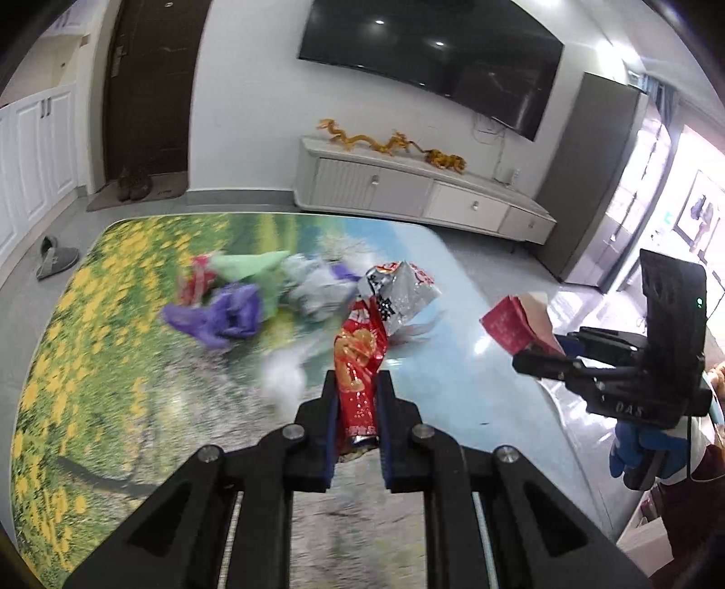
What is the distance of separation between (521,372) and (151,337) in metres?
0.311

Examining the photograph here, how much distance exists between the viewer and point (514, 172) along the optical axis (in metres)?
1.618

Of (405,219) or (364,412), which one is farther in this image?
(405,219)

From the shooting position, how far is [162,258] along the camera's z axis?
0.286 metres

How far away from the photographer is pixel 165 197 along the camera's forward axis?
128.9 centimetres

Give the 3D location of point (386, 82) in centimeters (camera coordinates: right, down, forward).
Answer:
(14.1, -112.9, 107.2)

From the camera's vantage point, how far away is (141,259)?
0.274 metres

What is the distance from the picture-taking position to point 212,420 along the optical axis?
176mm

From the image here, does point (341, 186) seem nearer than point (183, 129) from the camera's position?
Yes

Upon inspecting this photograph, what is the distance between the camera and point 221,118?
3.353ft

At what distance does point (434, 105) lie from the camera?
1205 millimetres

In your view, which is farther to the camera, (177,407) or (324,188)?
(324,188)

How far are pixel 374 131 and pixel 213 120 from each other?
84.2cm

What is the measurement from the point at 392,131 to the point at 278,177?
666 mm

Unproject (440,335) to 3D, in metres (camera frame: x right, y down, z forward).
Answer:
(0.092, 0.034, 0.302)

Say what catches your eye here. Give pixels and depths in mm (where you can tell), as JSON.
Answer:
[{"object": "red snack wrapper", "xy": [360, 363], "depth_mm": 118}, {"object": "white crumpled tissue", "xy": [286, 376], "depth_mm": 188}, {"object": "grey slipper", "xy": [57, 261]}, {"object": "table", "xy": [136, 408], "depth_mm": 159}, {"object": "low cabinet", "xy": [408, 190], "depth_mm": 1274}, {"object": "golden dragon ornament", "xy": [388, 147], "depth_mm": 1245}]

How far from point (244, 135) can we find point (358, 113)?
0.590 m

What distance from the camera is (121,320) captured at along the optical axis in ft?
0.682
